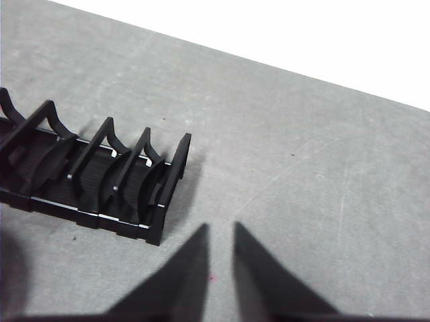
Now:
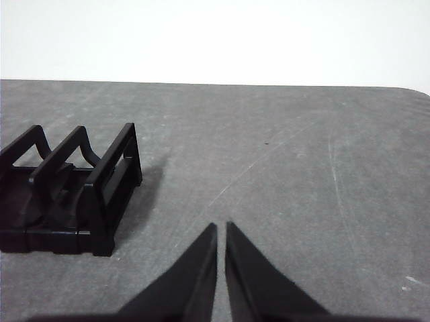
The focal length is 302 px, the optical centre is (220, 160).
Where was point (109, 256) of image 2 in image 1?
[157, 245]
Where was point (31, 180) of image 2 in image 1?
[116, 188]
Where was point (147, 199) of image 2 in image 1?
[187, 195]
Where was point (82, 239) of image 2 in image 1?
[141, 230]
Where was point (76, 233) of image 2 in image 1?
[137, 225]
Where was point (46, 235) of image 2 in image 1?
[114, 222]
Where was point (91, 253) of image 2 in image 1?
[144, 240]
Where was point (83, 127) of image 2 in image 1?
[149, 127]
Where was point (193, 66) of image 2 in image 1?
[241, 39]
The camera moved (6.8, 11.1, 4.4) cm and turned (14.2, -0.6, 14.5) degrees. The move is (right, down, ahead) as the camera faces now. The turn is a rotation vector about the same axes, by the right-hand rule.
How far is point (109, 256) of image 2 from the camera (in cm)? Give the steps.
In image 1: (157, 245)
Lens distortion: small
Corrected for the turn = (157, 245) rotated by (-14.2, 0.6, -14.5) degrees = (189, 348)
Shift in y = 348 - 256 = 92 px
Pixels from centre = 348 - 160 = 188 px
Depth = (focal length · move down - pixels from centre · move ahead) / shift = (302 · 11.1 - 188 · 4.4) / 92 = (3352.2 - 827.2) / 92 = 2525 / 92 = 27.4 cm
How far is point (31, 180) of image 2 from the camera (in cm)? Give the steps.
In image 1: (116, 188)
Lens distortion: small
Corrected for the turn = (116, 188) rotated by (-14.2, 0.6, -14.5) degrees = (133, 293)
Shift in y = 293 - 180 = 113 px
Pixels from centre = 293 - 160 = 133 px
Depth = (focal length · move down - pixels from centre · move ahead) / shift = (302 · 11.1 - 133 · 4.4) / 113 = (3352.2 - 585.2) / 113 = 2767 / 113 = 24.5 cm
